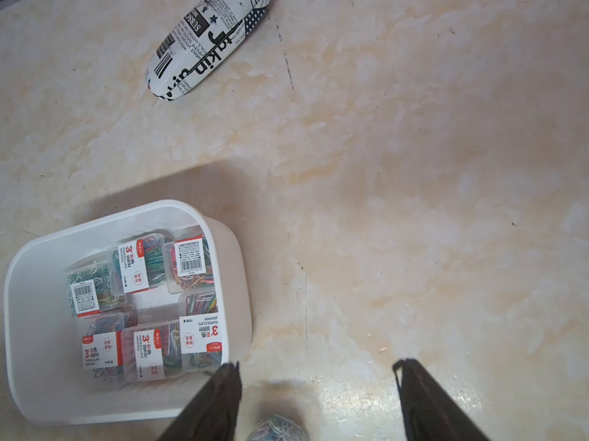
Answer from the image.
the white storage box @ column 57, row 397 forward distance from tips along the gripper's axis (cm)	11.2
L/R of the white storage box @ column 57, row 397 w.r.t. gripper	left
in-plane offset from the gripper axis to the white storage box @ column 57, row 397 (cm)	27.3 to the left, then 18.0 down
